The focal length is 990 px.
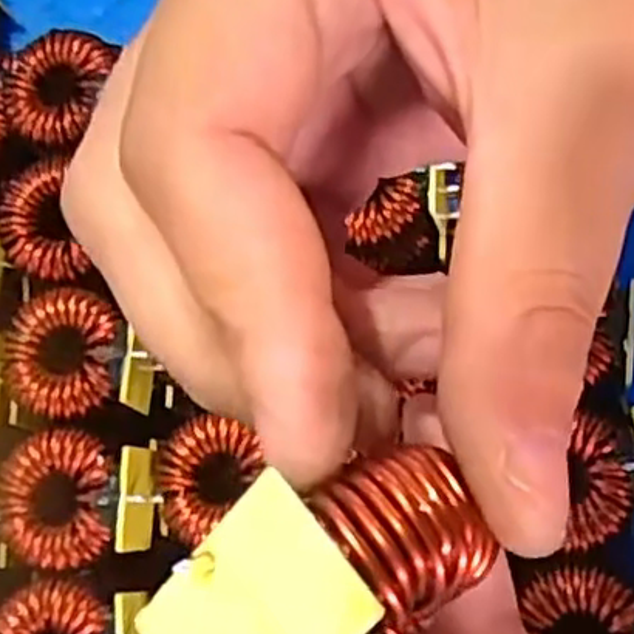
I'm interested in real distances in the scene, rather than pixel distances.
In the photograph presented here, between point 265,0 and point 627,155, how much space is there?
49 mm

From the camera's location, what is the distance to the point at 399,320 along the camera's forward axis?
0.448 feet

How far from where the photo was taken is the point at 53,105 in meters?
0.286

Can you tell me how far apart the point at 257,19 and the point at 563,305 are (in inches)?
1.95

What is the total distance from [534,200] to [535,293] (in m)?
0.012

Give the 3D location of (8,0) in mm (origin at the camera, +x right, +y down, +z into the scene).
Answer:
(-111, -113, 353)

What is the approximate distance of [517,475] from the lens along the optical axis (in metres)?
0.110

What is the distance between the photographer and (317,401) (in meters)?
0.110

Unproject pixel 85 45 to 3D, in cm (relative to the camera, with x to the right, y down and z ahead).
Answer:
(-6.7, -7.9, 28.7)

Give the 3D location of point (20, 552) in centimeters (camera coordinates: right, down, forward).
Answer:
(-7.6, 6.0, 25.6)

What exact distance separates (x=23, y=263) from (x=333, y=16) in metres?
0.178

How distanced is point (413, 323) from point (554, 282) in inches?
0.96

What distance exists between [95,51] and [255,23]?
186mm

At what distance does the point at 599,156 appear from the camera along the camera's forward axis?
0.401ft

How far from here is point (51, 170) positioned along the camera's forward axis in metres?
0.279

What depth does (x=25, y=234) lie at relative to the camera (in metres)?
0.276

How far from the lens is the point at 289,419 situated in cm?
10.9

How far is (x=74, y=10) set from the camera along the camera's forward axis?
352mm
